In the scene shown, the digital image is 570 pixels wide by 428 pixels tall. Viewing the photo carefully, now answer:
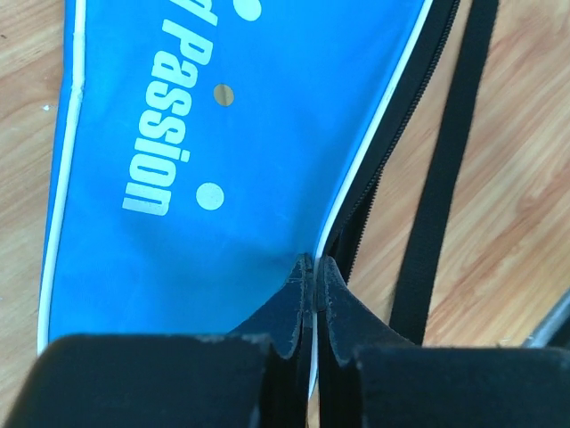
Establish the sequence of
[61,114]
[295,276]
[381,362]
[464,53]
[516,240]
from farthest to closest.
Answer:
[516,240]
[464,53]
[61,114]
[295,276]
[381,362]

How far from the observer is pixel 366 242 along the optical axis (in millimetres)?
196

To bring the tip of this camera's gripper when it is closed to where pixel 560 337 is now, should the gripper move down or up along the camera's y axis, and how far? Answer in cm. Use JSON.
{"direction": "down", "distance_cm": 6.4}

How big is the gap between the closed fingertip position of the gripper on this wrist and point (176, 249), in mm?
53

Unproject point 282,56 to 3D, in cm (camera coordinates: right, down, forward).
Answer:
(-0.1, -6.5, 15.9)

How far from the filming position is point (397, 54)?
0.560 feet

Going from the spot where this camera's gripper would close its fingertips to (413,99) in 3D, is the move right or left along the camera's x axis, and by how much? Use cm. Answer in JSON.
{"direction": "right", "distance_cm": 5.2}

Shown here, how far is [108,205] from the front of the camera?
0.145m

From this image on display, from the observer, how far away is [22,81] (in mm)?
149

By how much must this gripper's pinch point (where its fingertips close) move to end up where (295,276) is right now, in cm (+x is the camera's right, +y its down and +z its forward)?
(-0.9, 0.0, -3.1)

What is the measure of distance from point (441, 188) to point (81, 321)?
18.0cm

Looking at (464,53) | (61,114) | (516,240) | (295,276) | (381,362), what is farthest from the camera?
(516,240)

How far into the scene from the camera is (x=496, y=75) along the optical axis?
0.216 metres

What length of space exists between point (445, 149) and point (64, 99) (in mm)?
179

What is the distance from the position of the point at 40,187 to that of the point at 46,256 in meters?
0.028

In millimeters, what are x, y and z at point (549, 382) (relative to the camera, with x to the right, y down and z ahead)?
(22, 14, 30)

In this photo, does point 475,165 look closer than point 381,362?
No

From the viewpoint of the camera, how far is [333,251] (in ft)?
0.612

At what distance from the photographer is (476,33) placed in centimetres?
20.9

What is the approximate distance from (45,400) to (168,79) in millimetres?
134

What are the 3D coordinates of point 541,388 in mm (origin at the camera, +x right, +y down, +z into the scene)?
(21, 14, 29)

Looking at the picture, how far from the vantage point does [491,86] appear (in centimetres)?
21.5

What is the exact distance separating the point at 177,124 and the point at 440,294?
164 millimetres

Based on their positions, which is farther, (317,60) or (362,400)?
(317,60)

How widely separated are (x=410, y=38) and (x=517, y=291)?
6.64 inches

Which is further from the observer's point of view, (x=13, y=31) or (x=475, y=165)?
(x=475, y=165)

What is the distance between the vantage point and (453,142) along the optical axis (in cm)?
20.9
